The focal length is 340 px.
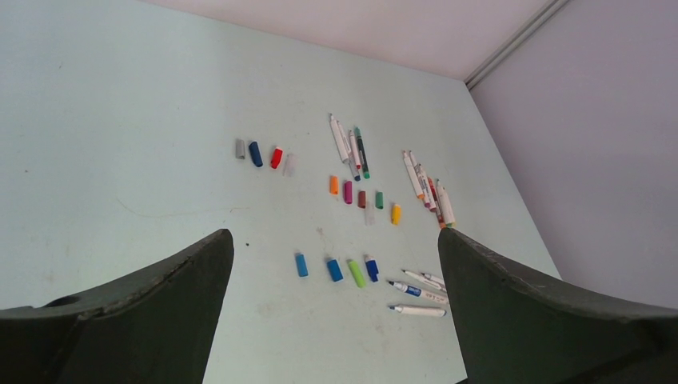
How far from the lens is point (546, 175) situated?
870 millimetres

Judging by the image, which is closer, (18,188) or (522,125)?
(18,188)

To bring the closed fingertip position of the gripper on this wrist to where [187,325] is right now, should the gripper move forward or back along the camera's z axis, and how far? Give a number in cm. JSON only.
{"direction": "back", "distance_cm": 4.8}

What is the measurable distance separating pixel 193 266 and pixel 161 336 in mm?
24

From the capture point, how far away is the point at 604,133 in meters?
0.77

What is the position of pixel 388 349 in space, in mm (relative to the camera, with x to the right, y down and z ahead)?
(70, 230, 504)

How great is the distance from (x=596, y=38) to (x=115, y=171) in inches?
38.95

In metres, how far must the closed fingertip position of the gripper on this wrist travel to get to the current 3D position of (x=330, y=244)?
0.40

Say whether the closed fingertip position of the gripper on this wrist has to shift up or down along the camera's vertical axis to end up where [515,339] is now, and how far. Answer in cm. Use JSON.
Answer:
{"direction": "down", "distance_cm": 1.9}

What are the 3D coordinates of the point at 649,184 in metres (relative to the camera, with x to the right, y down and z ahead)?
(0.638, -0.018, 0.704)

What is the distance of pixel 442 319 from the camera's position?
0.58 meters

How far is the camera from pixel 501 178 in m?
0.87

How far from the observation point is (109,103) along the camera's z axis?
1.535 feet

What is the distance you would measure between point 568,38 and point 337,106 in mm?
607

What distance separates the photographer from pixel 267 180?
0.54 metres

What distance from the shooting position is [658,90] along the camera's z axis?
2.267 feet

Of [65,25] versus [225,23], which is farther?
[225,23]

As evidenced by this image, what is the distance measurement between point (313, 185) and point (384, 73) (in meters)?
0.41

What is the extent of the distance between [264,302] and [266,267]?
1.83 inches

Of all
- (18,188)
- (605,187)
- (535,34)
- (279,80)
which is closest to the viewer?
(18,188)

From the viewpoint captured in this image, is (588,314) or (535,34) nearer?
(588,314)

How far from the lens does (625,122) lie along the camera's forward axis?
2.413ft

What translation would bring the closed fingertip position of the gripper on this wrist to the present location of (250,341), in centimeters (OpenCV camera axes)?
(-10.9, 16.4, 27.0)

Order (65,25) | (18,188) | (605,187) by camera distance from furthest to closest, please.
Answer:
(605,187) → (65,25) → (18,188)

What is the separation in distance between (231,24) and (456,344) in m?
0.71

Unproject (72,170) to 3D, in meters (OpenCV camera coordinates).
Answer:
(-0.324, -0.028, 0.409)

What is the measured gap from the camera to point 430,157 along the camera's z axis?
2.518ft
